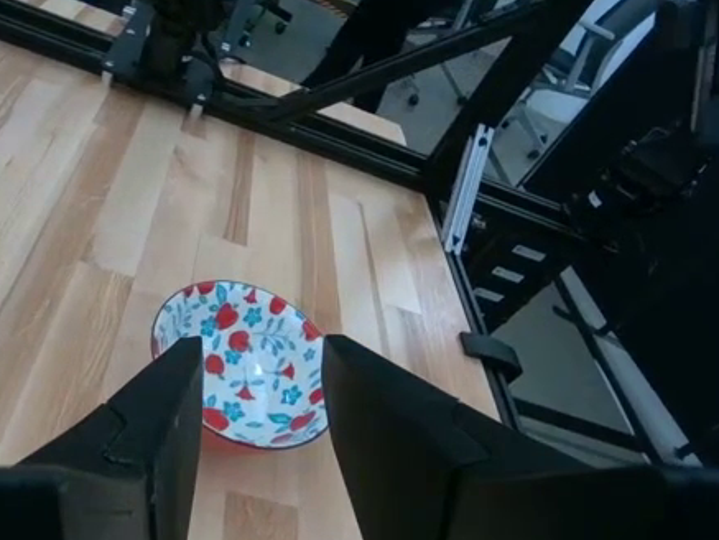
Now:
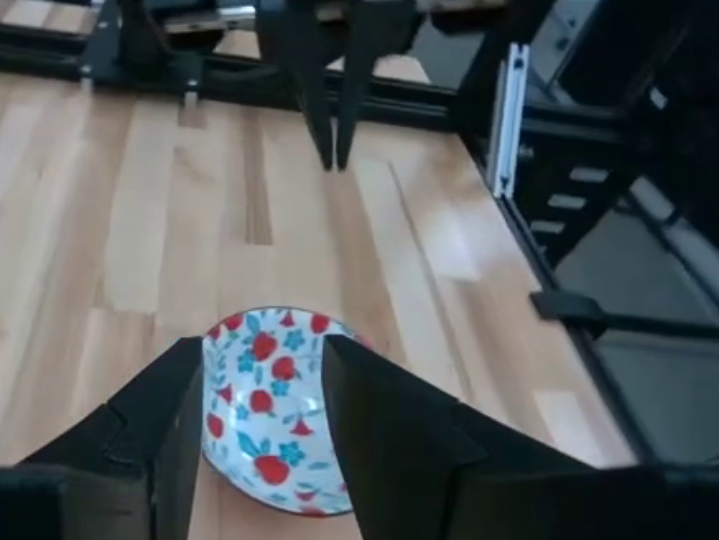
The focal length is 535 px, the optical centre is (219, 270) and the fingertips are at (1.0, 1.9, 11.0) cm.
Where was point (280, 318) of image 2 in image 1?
[245, 294]
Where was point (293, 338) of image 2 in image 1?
[253, 315]
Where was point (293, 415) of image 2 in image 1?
[240, 381]
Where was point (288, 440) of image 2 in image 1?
[232, 400]
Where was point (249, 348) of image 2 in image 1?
[213, 315]
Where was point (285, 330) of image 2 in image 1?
[247, 305]
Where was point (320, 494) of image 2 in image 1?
[251, 445]
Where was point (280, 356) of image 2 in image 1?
[238, 329]
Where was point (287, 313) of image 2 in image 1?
[251, 291]
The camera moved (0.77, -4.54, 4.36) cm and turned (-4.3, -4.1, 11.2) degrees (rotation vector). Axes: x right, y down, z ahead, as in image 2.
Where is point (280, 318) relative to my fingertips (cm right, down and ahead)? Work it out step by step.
Same point in image 1: (245, 294)
Lens distortion: small
Without the rotation = (245, 294) rotated by (4.3, 4.1, -11.2) degrees = (284, 245)
Shift in y = 245 - 318 = -73 px
Pixels from centre = 245 - 270 = -25 px
Depth = (focal length * move down - pixels from centre * move ahead) / shift = (535 * (-4.54) - (-25) * 4.36) / (-73) = (-2428.9 - (-109)) / (-73) = -2319.9 / (-73) = 31.8 cm
Right of the camera = (x - centre x) * depth / focal length = (280 - 219) * 31.8 / 535 = 3.6 cm
Down from the camera = (y - centre y) * depth / focal length = (318 - 270) * 31.8 / 535 = 2.9 cm
Offset = (right, down, depth) - fingertips = (3.6, 2.9, 31.8) - (1.0, 1.9, 11.0) = (2.6, 1.0, 20.8) cm
Is that point where the fingertips would close? no
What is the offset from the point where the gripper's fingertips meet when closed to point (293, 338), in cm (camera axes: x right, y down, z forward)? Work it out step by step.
Same point in image 1: (253, 315)
Lens distortion: small
Without the rotation = (253, 315) rotated by (4.3, 4.1, -11.2) degrees = (296, 264)
Shift in y = 264 - 338 = -74 px
Pixels from centre = 264 - 270 = -6 px
Depth = (focal length * move down - pixels from centre * move ahead) / shift = (535 * (-4.54) - (-6) * 4.36) / (-74) = (-2428.9 - (-26.16)) / (-74) = -2402.74 / (-74) = 32.5 cm
Right of the camera = (x - centre x) * depth / focal length = (293 - 219) * 32.5 / 535 = 4.5 cm
Down from the camera = (y - centre y) * depth / focal length = (338 - 270) * 32.5 / 535 = 4.1 cm
Offset = (right, down, depth) - fingertips = (4.5, 4.1, 32.5) - (1.0, 1.9, 11.0) = (3.5, 2.2, 21.5) cm
Is that point where the fingertips would close? no
